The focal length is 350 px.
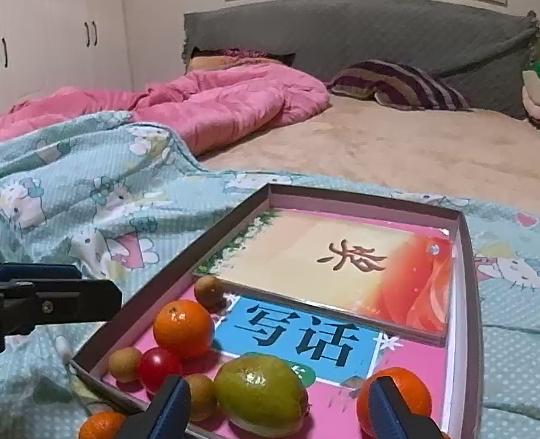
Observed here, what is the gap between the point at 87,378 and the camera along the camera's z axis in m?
0.171

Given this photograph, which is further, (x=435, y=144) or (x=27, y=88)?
(x=27, y=88)

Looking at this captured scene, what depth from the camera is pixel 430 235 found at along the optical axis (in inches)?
12.95

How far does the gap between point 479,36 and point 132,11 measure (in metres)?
2.522

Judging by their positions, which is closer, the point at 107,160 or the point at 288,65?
the point at 107,160

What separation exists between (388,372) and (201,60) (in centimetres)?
232.9

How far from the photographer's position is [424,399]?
13.9 centimetres

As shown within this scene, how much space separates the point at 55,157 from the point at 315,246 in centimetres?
42.0

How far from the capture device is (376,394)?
10.0cm

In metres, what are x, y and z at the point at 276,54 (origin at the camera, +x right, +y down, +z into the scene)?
(0.033, -1.023, 1.997)

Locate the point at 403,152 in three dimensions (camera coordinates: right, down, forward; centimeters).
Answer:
(26.3, -14.2, 66.6)

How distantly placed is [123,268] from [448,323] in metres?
0.279

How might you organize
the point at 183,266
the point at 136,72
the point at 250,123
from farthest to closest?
the point at 136,72 > the point at 250,123 > the point at 183,266

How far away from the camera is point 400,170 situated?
1.843 ft

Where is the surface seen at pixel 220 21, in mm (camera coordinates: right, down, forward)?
(-332, -1344, 2085)

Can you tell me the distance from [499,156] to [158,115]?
73.4cm

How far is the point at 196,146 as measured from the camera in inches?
25.72

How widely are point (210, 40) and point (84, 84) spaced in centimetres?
102.4

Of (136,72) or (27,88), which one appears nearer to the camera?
(27,88)

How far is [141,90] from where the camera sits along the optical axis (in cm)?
270.7

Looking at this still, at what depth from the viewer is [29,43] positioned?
5.846 ft

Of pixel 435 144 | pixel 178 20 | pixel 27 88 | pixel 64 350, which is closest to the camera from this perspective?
pixel 64 350

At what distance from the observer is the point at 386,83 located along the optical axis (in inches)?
53.68
